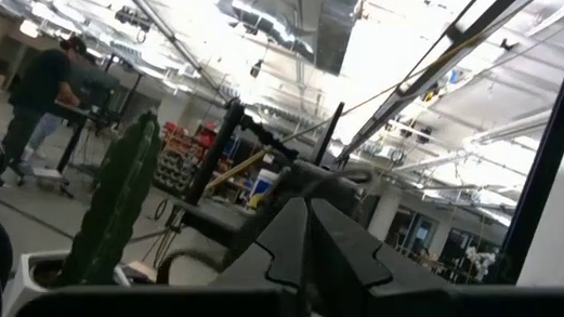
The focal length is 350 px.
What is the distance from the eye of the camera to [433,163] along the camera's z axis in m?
4.422

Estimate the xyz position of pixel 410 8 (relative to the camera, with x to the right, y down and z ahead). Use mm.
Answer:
(993, -1161, 2691)

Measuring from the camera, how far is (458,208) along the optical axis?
14.558ft

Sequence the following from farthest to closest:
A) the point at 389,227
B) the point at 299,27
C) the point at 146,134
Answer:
the point at 389,227
the point at 299,27
the point at 146,134

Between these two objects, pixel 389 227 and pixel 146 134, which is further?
pixel 389 227

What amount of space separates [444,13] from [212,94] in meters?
2.998

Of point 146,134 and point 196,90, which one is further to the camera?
point 196,90

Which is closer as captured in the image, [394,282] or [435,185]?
[394,282]

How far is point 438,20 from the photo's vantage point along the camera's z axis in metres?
2.685

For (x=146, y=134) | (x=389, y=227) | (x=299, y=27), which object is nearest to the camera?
(x=146, y=134)

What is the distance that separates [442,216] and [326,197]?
4629 mm

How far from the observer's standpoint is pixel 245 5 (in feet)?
11.034

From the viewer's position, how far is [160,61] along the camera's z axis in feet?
15.163

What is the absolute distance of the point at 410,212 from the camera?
445.7 centimetres

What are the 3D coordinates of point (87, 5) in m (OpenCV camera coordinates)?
(-2.543, -1.991, 4.478)

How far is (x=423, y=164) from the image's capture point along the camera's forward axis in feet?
14.599

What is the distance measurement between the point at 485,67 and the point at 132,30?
412.2cm

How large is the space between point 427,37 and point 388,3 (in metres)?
0.447

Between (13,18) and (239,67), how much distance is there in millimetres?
2983

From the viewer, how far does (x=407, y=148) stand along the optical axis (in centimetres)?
449.7

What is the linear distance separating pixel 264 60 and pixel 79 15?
8.216 ft

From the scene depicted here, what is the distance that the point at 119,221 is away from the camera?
0.441 m

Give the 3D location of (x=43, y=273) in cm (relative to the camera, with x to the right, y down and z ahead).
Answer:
(-28.9, 13.9, 41.9)
